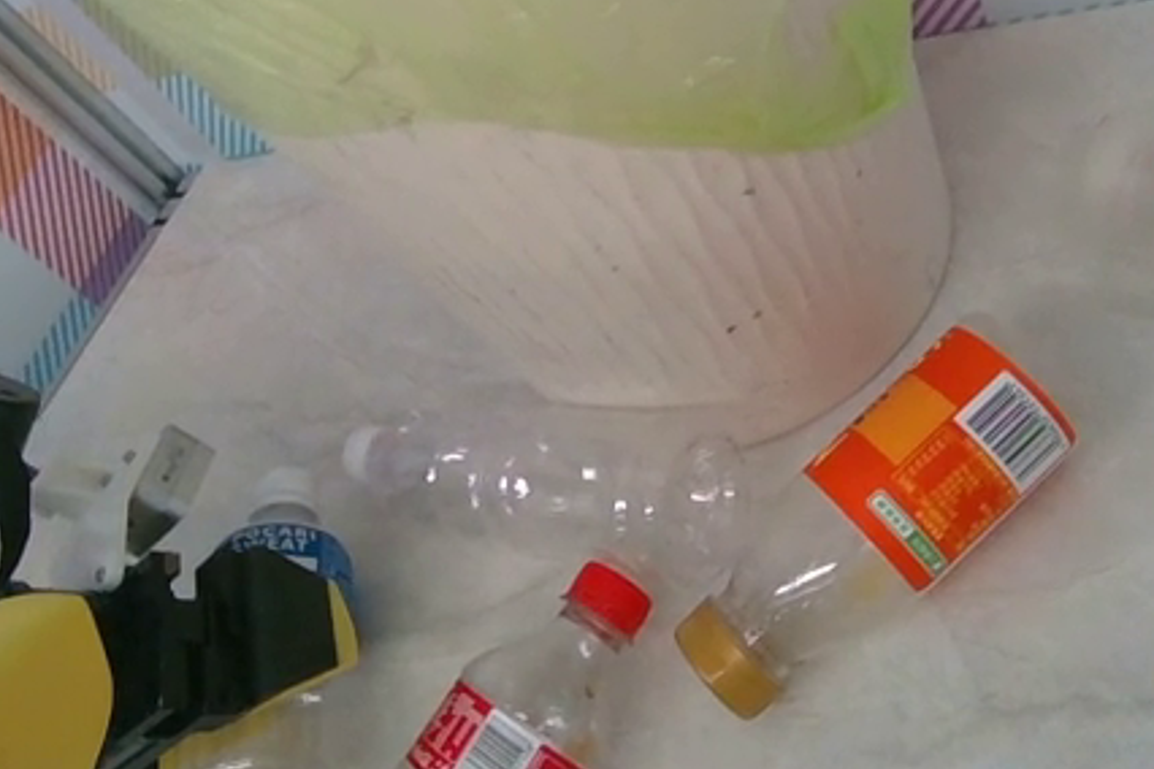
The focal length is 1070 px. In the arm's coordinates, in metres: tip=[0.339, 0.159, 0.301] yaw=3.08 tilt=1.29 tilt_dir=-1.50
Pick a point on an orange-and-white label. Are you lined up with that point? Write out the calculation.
Orange-and-white label: at (930, 469)
Where the gripper would land if lowered straight down: below the image
Error right in the image: about 0.003 m
Error up in the image: about 0.156 m
Image right, in the arm's axes = (cos(yaw), sin(yaw)) = (cos(3.08), sin(3.08)) = (-0.998, 0.062)
Image up, in the arm's axes = (-sin(yaw), cos(yaw)) = (-0.062, -0.998)
Move = error right * image right + error up * image up = 0.003 * (-0.998, 0.062) + 0.156 * (-0.062, -0.998) = (-0.013, -0.156) m
Target = tip + move = (0.339, 0.159) + (-0.013, -0.156) = (0.326, 0.003) m
Length of the move = sqrt((-0.013)^2 + (-0.156)^2) = 0.157 m
Lined up (within 0.02 m)? 0.157 >= 0.02, so no
